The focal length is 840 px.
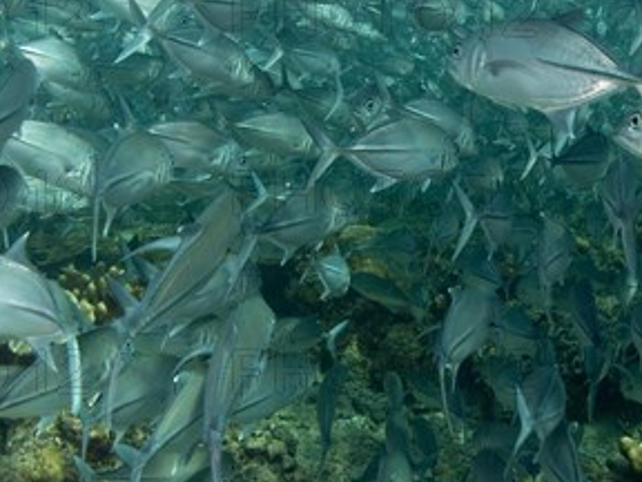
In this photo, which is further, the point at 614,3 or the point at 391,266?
the point at 614,3

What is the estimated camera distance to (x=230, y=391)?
303 cm

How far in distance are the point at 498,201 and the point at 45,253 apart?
13.1 ft

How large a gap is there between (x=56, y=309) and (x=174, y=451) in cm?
80

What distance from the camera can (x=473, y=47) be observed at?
10.7 ft

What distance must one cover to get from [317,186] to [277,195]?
94 centimetres

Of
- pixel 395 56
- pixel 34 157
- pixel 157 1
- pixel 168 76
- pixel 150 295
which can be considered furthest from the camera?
pixel 395 56

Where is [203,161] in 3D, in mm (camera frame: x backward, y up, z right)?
(-5152, 467, -675)

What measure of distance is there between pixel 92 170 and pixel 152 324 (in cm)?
177

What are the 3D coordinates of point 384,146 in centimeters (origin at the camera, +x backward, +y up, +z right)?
(-441, 50, 34)

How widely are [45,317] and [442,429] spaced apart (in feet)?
9.74

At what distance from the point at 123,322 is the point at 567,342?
3558mm

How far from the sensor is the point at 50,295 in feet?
11.2

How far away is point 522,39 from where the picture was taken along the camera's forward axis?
3.11m

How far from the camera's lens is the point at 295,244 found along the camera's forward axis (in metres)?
4.72

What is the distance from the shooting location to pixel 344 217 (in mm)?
4988

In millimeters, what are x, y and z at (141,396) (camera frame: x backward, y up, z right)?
(-3790, -671, -761)

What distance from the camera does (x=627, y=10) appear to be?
7750 millimetres

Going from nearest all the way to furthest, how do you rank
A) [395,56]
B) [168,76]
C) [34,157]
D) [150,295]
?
[150,295] → [34,157] → [168,76] → [395,56]

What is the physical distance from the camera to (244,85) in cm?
552

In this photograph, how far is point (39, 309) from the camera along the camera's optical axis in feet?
11.0

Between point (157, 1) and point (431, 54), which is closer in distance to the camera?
point (157, 1)

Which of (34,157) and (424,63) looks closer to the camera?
(34,157)
